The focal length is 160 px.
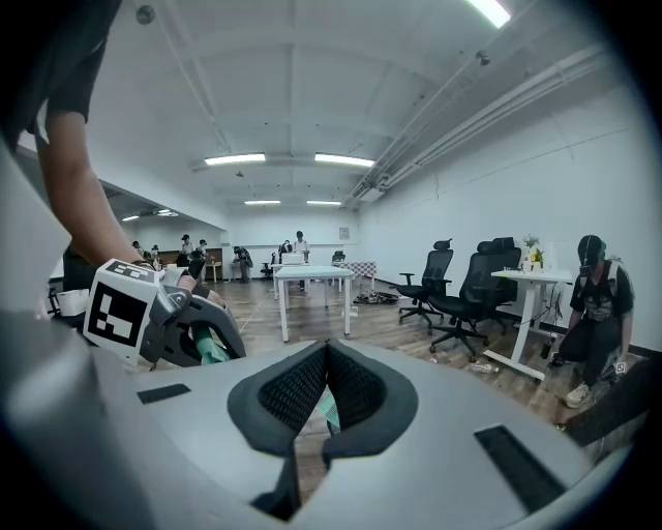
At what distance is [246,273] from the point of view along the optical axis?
5574mm

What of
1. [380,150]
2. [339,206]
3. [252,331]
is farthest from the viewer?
[339,206]

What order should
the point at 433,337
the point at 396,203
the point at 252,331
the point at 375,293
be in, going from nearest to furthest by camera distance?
1. the point at 433,337
2. the point at 252,331
3. the point at 375,293
4. the point at 396,203

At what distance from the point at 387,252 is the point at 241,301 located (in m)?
4.284

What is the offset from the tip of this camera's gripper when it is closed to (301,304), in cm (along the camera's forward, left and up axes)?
(284.9, 52.0, -77.0)

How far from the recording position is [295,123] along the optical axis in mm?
2565

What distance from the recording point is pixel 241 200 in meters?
5.462

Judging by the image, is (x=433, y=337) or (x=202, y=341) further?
(x=433, y=337)

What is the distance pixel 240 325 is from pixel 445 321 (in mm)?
2847

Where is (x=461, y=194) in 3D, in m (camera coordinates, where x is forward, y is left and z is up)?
(2.174, -2.413, 1.243)

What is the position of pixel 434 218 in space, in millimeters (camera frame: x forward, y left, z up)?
(2895, -2279, 938)

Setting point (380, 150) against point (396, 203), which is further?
point (396, 203)

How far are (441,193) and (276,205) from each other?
18.711ft

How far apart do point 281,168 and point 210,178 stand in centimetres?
234.9

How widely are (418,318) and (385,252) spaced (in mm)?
3165

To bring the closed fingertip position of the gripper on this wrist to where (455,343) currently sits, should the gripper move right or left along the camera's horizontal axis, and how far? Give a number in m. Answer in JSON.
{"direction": "right", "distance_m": 1.332}

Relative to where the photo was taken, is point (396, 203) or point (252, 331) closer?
point (252, 331)

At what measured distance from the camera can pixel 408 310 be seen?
2161 mm

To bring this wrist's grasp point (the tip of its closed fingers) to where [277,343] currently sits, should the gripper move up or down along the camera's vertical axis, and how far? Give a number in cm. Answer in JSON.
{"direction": "down", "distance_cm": 82.7}

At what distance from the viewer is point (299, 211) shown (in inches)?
246.91

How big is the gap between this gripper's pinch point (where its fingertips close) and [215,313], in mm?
142

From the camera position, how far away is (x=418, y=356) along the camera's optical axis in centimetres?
117.5

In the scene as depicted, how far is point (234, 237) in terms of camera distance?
5.779 m

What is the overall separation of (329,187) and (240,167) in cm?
304.0

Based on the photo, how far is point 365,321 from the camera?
2077mm

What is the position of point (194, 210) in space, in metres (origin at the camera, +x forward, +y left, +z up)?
(3.565, 3.859, 1.506)

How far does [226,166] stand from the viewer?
10.667ft
